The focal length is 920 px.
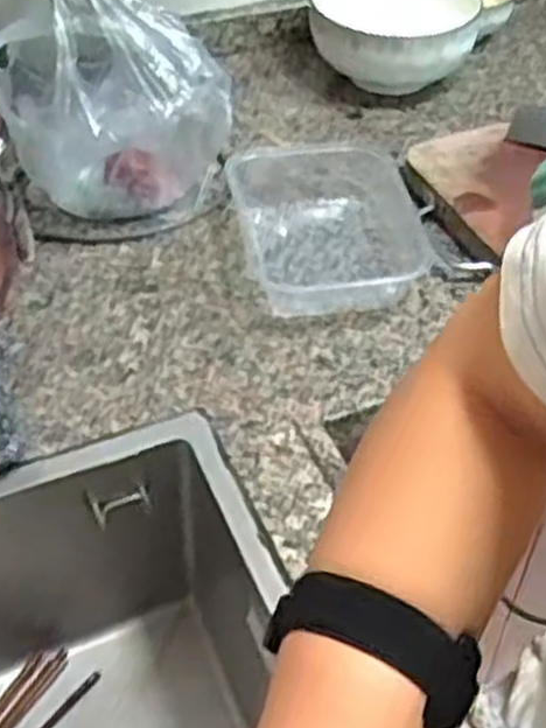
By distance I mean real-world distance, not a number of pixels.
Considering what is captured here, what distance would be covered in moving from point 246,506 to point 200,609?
0.677 feet

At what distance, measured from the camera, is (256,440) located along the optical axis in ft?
2.275

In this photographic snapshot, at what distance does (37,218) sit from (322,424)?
0.371 metres

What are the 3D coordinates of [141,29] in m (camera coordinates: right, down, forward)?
(-0.107, -0.273, 0.745)

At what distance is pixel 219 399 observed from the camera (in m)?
0.721

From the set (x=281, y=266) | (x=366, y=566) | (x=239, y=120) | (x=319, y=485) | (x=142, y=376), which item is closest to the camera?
(x=366, y=566)

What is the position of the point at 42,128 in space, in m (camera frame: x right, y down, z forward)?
(-0.210, -0.216, 0.844)

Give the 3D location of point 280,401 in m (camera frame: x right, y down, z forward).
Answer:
(0.006, 0.029, 0.721)

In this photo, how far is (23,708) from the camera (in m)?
0.757

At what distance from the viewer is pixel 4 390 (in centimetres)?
71.6

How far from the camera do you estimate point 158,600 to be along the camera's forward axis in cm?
83.8

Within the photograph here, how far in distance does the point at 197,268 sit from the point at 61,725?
0.392 meters

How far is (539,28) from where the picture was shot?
3.915 ft

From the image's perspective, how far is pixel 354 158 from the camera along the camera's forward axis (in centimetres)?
93.8

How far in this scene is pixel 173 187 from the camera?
0.887 meters

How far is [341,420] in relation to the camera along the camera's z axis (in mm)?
706

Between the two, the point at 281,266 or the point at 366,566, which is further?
the point at 281,266

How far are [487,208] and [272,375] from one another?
27.2 centimetres

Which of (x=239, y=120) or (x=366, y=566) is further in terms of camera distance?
(x=239, y=120)

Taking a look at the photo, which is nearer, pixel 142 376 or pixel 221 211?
pixel 142 376

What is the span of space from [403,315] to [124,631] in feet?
1.189

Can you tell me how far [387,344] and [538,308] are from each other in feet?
1.498

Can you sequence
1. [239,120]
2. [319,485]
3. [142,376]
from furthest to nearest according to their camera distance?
1. [239,120]
2. [142,376]
3. [319,485]
